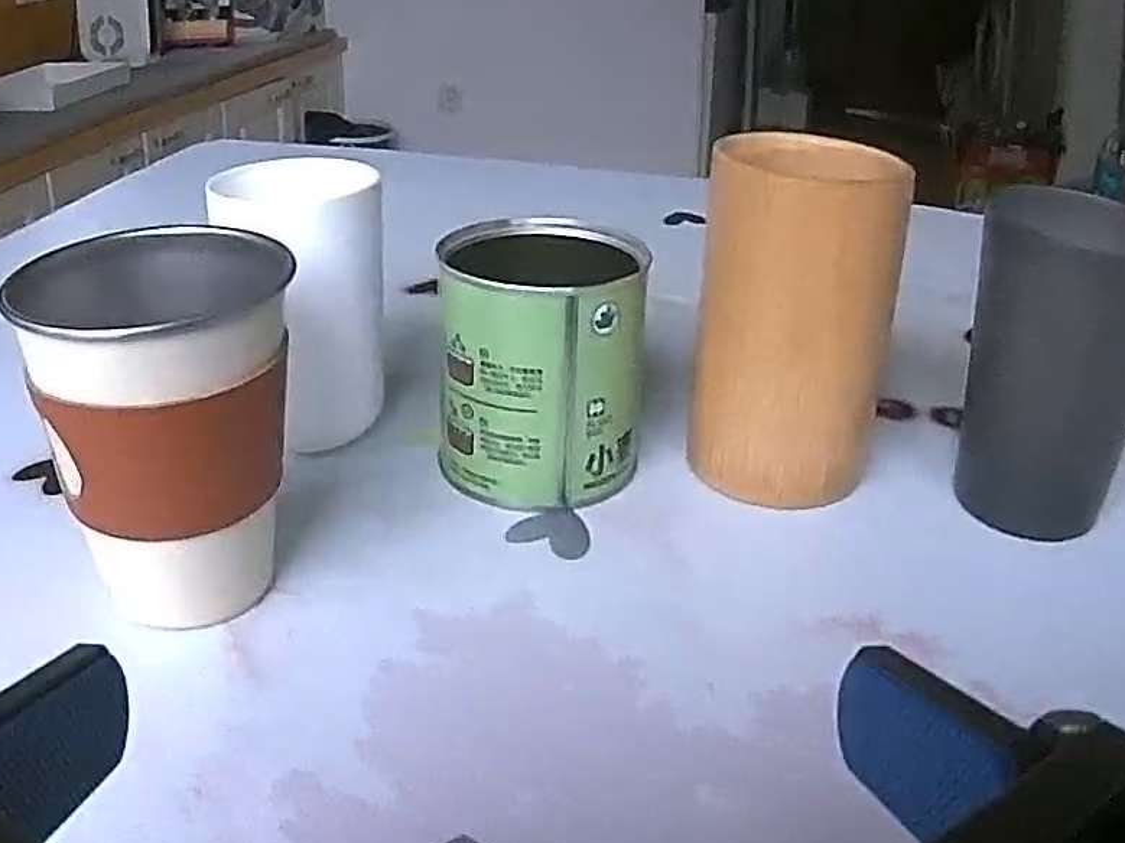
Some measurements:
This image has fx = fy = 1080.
how long the green tin @ (548,364) in real life
[cm] Leave out the unit.
10.6
i need the depth for the green tin @ (548,364)
[cm] Leave out the unit.
34.0
open gripper how much for the green tin @ (548,364) (cm)? Leave out the unit.
6.6
